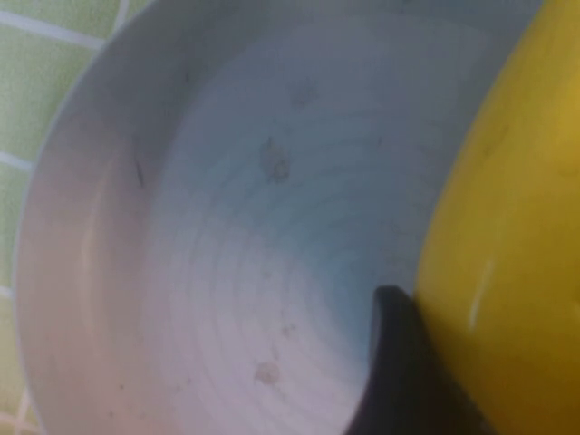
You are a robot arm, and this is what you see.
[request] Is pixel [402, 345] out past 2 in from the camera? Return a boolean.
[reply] True
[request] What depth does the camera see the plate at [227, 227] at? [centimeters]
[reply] 17.1 cm.
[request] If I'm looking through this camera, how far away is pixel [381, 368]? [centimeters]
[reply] 8.3 cm.
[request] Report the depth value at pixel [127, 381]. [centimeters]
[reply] 17.4 cm.
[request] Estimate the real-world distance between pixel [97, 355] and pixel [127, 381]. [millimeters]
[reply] 12 mm.
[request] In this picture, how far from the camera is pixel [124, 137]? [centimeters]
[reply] 16.8 cm.
